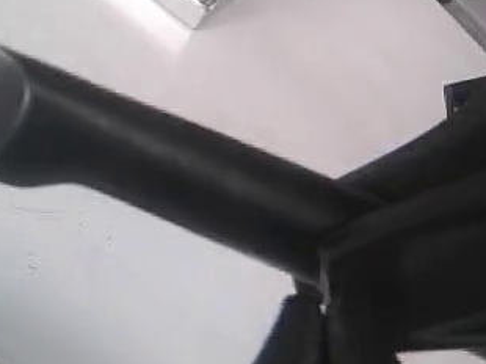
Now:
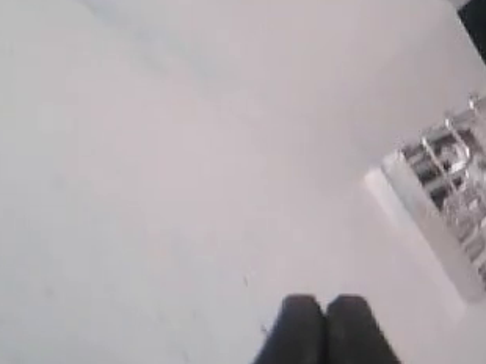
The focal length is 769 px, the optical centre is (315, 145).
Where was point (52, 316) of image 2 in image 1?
out of view
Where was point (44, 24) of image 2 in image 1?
out of view
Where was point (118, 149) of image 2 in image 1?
out of view
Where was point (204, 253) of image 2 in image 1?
out of view
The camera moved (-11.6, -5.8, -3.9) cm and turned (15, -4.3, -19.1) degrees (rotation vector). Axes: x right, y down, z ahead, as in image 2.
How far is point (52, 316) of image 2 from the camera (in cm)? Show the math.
Match in image 1: out of view, so can't triangulate
Depth by eye ≈ 23.2 cm
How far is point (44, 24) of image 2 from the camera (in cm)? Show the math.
Match in image 1: out of view, so can't triangulate
Depth by eye ≈ 31.4 cm
